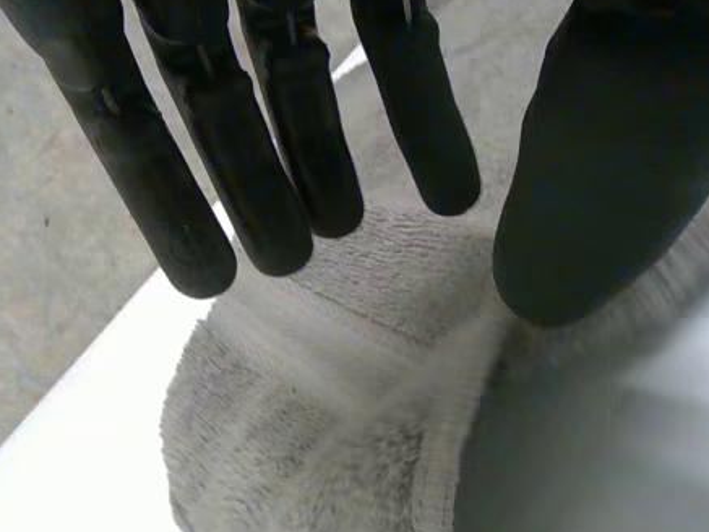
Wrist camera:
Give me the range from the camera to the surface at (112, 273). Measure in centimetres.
Close to 60.7 centimetres.
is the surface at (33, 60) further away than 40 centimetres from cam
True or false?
True.
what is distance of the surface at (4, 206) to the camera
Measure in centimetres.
Close to 56.2 centimetres.
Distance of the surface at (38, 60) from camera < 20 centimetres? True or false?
False.
